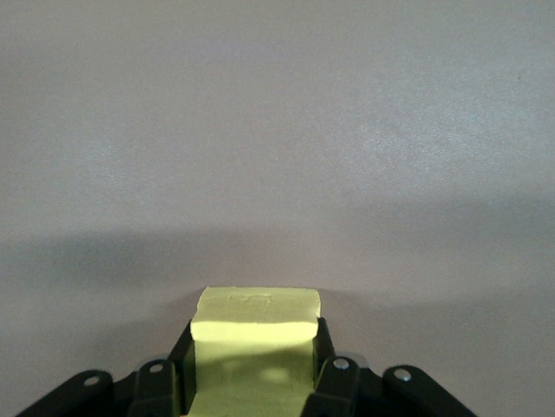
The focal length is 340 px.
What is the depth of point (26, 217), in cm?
18.9
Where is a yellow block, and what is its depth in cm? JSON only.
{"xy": [253, 334], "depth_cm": 13.2}
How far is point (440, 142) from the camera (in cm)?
18.4
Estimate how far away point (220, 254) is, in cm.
18.7
